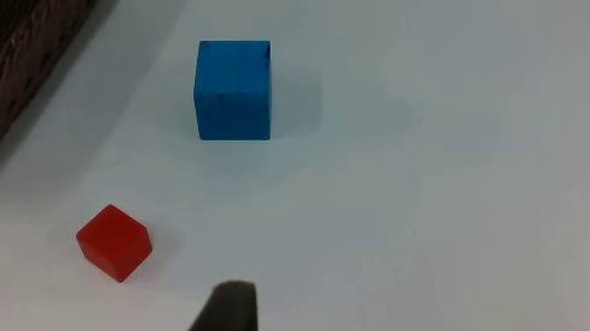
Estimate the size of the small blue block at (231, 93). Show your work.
Real size ≈ 6.8 cm
Endpoints: (231, 41), (231, 139)
Size in the image = 139 - 41 = 98 px
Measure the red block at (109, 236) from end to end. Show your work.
Real size ≈ 3.8 cm
Endpoints: (92, 219), (137, 264)
Size in the image = √((137 - 92)² + (264 - 219)²) = 64 px
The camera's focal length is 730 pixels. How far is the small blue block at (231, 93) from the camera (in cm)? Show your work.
Distance from the camera = focal length · real size / size in the image = 730 · 6.8 / 98 = 50.7 cm
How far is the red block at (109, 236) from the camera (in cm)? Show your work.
Distance from the camera = focal length · real size / size in the image = 730 · 3.8 / 64 = 43.3 cm
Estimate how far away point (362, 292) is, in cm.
43.3
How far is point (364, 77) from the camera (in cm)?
54.9
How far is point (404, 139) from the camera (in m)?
0.51
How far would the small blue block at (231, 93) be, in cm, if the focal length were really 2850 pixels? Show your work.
Distance from the camera = focal length · real size / size in the image = 2850 · 6.8 / 98 = 197.8 cm
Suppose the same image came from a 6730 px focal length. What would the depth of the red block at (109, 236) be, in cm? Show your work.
Distance from the camera = focal length · real size / size in the image = 6730 · 3.8 / 64 = 399.6 cm
